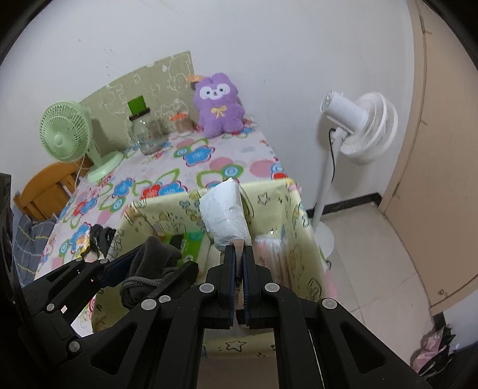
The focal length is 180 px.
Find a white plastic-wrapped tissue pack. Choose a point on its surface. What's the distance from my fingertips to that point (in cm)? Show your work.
Where the fingertips would meet: at (238, 255), depth ≈ 12.9 cm
White plastic-wrapped tissue pack: at (226, 215), depth ≈ 13.0 cm
Forward = object depth - fingertip depth = 13.0 - 12.9 = 0.1 cm
Right of the fingertips ≈ -0.9 cm
Down from the fingertips ≈ -2.9 cm
Straight-line distance = √(forward² + right² + down²) = √(0.1² + (-0.9)² + (-2.9)²) = 3.0 cm
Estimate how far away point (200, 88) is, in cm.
47.6
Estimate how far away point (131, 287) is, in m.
0.097
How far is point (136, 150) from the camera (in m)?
0.582
